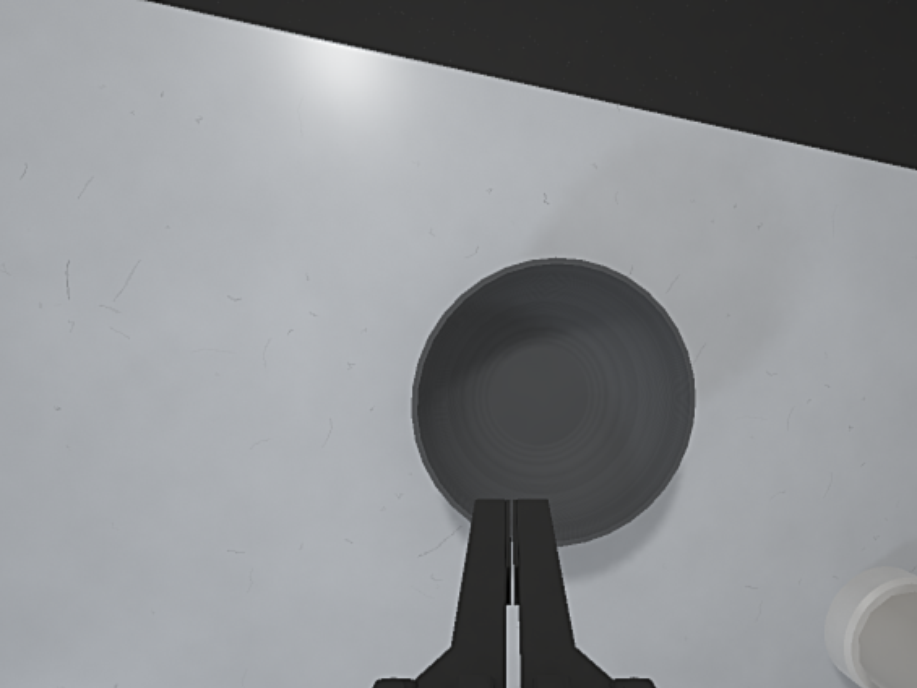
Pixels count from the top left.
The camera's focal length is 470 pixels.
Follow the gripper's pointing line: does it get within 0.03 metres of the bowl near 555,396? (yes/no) No.
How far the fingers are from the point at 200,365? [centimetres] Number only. 23
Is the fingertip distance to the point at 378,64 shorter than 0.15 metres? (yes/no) No.
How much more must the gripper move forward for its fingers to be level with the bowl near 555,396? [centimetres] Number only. 16
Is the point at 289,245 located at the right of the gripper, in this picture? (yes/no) No.
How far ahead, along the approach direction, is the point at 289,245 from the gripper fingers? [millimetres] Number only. 175
